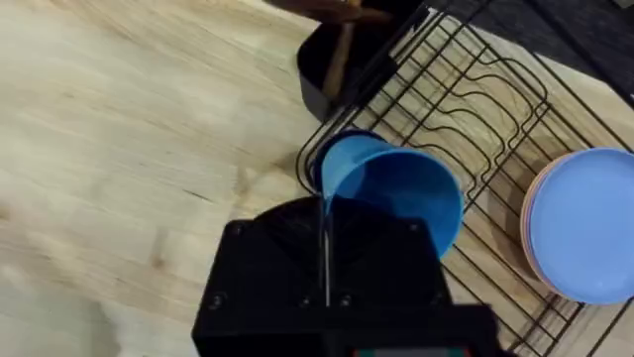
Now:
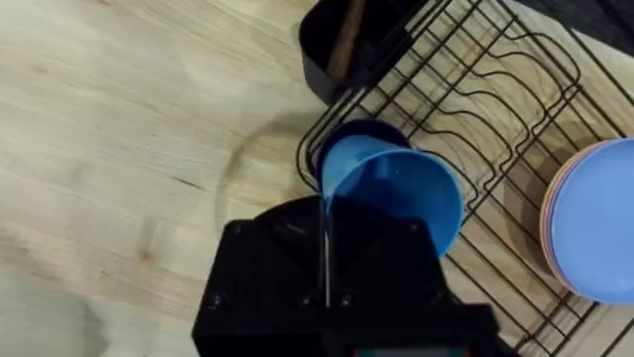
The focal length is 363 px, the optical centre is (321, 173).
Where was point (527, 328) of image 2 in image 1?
[517, 332]
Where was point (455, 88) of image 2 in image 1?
[437, 107]
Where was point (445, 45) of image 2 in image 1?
[427, 70]
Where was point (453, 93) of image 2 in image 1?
[435, 112]
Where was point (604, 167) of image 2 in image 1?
[576, 175]
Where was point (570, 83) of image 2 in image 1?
[540, 101]
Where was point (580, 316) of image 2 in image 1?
[566, 320]
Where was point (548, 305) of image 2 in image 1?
[536, 309]
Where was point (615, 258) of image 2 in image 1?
[594, 260]
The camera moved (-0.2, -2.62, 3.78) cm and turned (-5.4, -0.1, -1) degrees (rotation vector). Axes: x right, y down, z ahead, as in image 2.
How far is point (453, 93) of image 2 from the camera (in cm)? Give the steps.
Match in image 1: (435, 112)
Lens distortion: small
With the camera's turn undone = (435, 112) rotated by (5.4, 0.1, 1) degrees = (439, 78)
Shift in y = 78 − 93 = -15 px
Pixels from centre = 78 − 173 = -95 px
Depth = (focal length × move down − pixels from centre × move ahead) / shift = (363 × (-2.62) − (-95) × 3.78) / (-15) = (-951.06 − (-359.1)) / (-15) = -591.96 / (-15) = 39.5 cm
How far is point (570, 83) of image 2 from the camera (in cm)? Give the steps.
Match in image 1: (540, 101)
Lens distortion: small
With the camera's turn undone = (540, 101) rotated by (5.4, 0.1, 1) degrees = (548, 69)
Shift in x = 548 − 570 = -22 px
Pixels from centre = 548 − 321 = 227 px
Depth = (focal length × move right − pixels from centre × move ahead) / shift = (363 × (-0.2) − 227 × 3.78) / (-22) = (-72.6 − 858.06) / (-22) = -930.66 / (-22) = 42.3 cm
